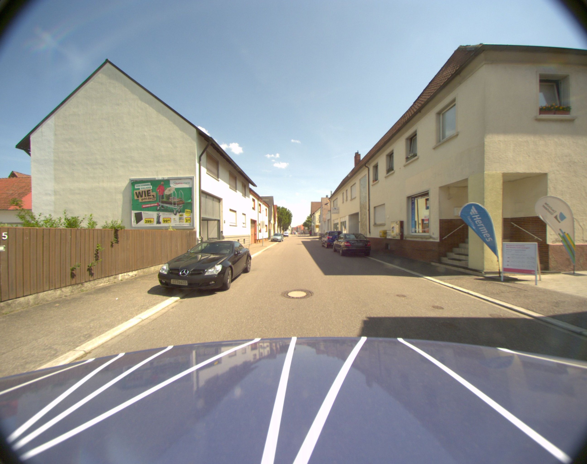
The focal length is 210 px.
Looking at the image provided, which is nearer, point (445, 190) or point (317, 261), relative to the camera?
point (445, 190)

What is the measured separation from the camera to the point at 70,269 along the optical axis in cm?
496

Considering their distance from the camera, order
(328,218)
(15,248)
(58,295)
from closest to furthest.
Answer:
1. (15,248)
2. (58,295)
3. (328,218)

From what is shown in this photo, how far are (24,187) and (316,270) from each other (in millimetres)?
30774

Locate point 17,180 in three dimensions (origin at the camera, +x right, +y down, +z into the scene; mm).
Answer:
(-28547, -5486, 21250)

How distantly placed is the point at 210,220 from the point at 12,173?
2941 centimetres

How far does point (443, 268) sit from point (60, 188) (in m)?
20.2

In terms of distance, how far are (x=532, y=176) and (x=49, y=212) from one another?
22.4 m

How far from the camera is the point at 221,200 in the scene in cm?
1528

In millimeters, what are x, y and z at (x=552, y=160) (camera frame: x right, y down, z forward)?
(8127, -2330, 6496)

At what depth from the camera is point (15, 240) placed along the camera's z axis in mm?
3976

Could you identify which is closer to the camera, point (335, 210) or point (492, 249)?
point (492, 249)

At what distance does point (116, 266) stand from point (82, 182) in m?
9.59

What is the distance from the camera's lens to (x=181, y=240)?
9.81 m

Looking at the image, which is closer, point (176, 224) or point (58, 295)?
point (58, 295)

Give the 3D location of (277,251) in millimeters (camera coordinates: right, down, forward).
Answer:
(-1427, 1480, 17429)

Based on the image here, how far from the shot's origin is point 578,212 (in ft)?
21.4

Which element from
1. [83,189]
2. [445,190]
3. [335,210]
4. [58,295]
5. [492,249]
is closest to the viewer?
[58,295]

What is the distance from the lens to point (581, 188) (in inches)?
258

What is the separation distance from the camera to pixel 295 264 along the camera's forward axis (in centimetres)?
1041

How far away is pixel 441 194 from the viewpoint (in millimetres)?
8432

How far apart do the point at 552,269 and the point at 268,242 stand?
2876 centimetres

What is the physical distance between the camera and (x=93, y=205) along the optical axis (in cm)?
1176
